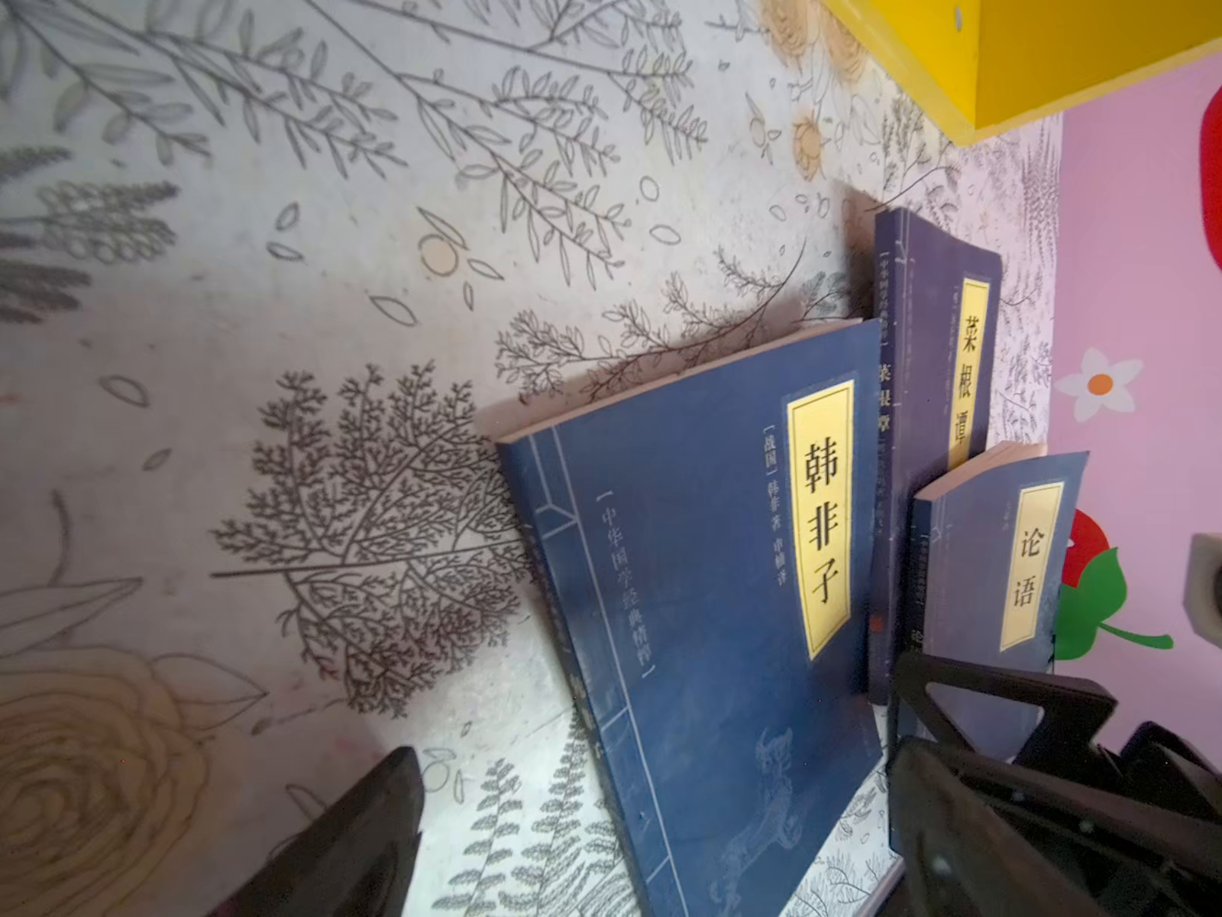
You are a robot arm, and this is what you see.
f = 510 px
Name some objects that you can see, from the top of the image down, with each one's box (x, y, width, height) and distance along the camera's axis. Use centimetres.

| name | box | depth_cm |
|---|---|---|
| blue book | [868, 209, 135, 494] | 21.8 |
| blue book | [498, 321, 383, 596] | 14.4 |
| blue book | [903, 442, 185, 318] | 24.8 |

